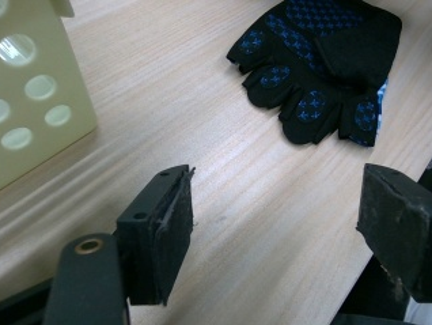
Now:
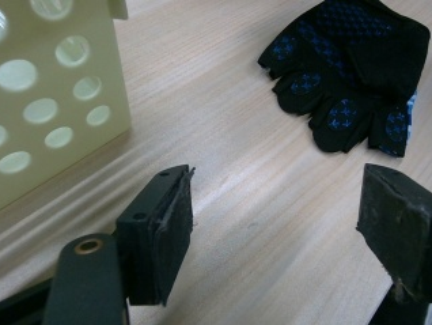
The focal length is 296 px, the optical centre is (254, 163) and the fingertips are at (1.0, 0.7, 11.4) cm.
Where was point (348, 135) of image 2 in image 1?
[318, 127]
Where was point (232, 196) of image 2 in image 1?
[202, 191]
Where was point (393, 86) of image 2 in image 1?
[362, 76]
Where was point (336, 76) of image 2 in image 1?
[305, 68]
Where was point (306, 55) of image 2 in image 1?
[275, 48]
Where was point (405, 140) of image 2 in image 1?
[375, 129]
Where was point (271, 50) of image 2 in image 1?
[239, 45]
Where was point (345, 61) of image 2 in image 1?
[314, 53]
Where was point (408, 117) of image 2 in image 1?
[378, 106]
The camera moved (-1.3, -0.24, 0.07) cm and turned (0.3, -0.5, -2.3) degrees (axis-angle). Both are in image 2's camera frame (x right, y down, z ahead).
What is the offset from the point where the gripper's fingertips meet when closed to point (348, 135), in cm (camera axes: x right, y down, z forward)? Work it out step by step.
Match in image 1: (318, 127)
Lens distortion: small
Without the rotation = (318, 127) rotated by (-0.3, 0.5, 2.3) degrees = (322, 131)
Shift in x = 322 - 348 = -26 px
Pixels from centre = 322 - 254 = 68 px
Depth = (focal length × move right - pixels from centre × move ahead) / shift = (296 × (-1.3) - 68 × 0.07) / (-26) = (-384.8 - 4.76) / (-26) = -389.56 / (-26) = 15.0 cm
Right of the camera = (x - centre x) × depth / focal length = (348 - 254) × 15.0 / 296 = 4.8 cm
Down from the camera = (y - centre y) × depth / focal length = (135 - 163) × 15.0 / 296 = -1.4 cm
Offset = (right, down, depth) - fingertips = (4.8, -1.4, 15.0) - (1.0, 0.7, 11.4) = (3.8, -2.1, 3.6) cm
Would closing now pinch that exact spot? no
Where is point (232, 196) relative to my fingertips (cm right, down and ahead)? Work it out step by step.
Match in image 1: (202, 191)
Lens distortion: small
Without the rotation = (202, 191) rotated by (-0.3, 0.5, 2.3) degrees = (204, 190)
Shift in x = 204 - 232 = -28 px
Pixels from centre = 204 - 254 = -50 px
Depth = (focal length × move right - pixels from centre × move ahead) / shift = (296 × (-1.3) - (-50) × 0.07) / (-28) = (-384.8 - (-3.5)) / (-28) = -381.3 / (-28) = 13.6 cm
Right of the camera = (x - centre x) × depth / focal length = (232 - 254) × 13.6 / 296 = -1.0 cm
Down from the camera = (y - centre y) × depth / focal length = (196 - 163) × 13.6 / 296 = 1.5 cm
Offset = (right, down, depth) - fingertips = (-1.0, 1.5, 13.6) - (1.0, 0.7, 11.4) = (-2.0, 0.8, 2.2) cm
Would closing now pinch that exact spot? no
